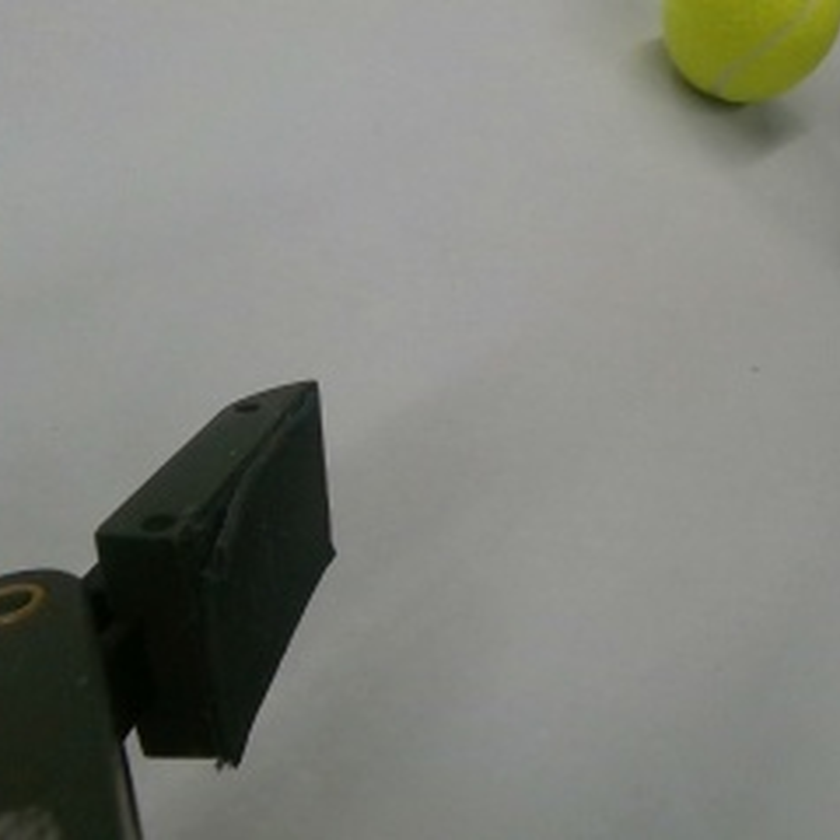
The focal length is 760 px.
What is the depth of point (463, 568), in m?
0.178
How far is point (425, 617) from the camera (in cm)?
17.0
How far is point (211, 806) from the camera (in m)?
0.140
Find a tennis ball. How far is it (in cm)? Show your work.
Pixel: (747, 43)
Edges: (670, 50), (827, 50)
Apparent span = 827 − 670 = 157 px
True span ≈ 5.6 cm
Distance = focal length × true span ÷ apparent span = 760 × 5.6 ÷ 157 = 27.1 cm
